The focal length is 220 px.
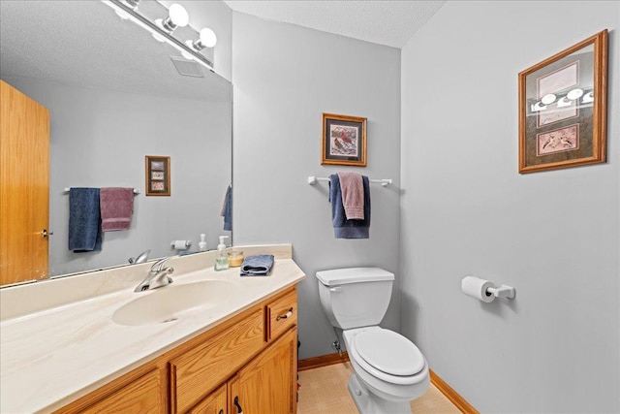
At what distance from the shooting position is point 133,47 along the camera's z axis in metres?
1.04

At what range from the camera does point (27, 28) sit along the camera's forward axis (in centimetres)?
78

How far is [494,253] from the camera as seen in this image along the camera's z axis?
110 centimetres

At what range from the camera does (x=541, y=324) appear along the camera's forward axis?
3.04ft

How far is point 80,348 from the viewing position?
1.83 ft

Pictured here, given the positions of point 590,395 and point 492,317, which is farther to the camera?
point 492,317

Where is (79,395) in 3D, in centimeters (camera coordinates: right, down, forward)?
(-44, 36, 43)

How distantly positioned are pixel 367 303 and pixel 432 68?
1.61 metres

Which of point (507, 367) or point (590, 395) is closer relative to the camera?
point (590, 395)

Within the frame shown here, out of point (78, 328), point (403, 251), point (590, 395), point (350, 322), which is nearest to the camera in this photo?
point (78, 328)

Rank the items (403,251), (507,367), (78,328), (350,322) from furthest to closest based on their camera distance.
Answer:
(403,251) > (350,322) > (507,367) > (78,328)

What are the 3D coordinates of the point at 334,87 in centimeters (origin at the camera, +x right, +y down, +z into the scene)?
(18, -87, 162)

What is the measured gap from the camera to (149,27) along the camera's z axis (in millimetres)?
1075

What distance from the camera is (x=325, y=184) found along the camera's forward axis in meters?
1.61

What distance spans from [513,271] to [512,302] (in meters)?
0.14

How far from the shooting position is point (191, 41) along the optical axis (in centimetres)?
124

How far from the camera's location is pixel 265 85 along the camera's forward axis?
1.50 meters

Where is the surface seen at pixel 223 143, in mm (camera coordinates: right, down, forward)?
(-535, -395, 1372)

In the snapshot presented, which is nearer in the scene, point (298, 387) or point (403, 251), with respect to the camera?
point (298, 387)

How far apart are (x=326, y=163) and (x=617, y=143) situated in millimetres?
1250

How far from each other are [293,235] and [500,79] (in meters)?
1.41

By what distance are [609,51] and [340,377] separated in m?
2.01

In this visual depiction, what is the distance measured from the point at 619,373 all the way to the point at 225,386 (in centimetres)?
129
